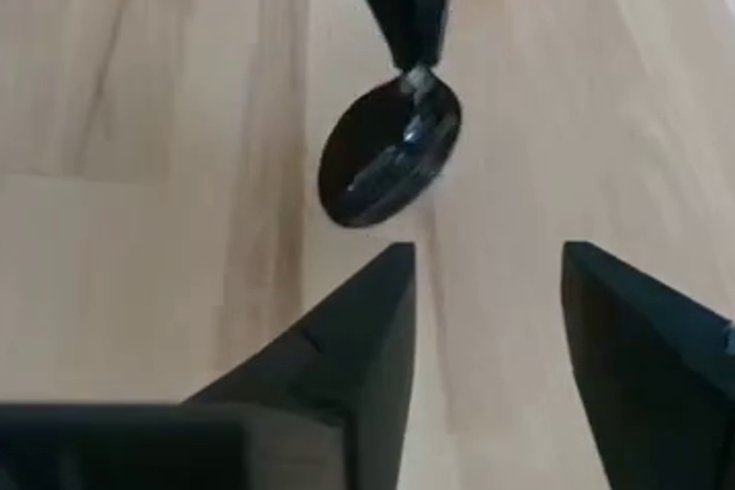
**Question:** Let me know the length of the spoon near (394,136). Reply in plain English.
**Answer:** close to 5.3 cm

